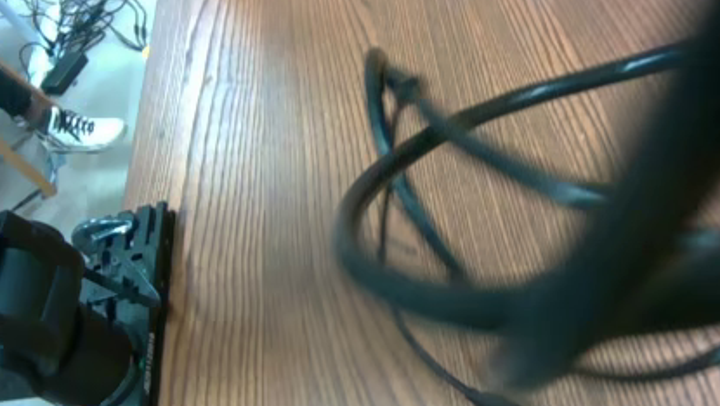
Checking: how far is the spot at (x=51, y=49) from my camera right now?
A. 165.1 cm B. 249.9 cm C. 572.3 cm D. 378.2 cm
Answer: B
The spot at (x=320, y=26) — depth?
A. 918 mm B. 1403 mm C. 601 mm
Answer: C
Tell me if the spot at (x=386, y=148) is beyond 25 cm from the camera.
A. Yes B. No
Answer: A
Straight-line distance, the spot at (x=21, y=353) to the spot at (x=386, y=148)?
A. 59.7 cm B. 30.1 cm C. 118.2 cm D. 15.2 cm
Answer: B
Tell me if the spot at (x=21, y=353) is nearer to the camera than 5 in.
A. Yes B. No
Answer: B
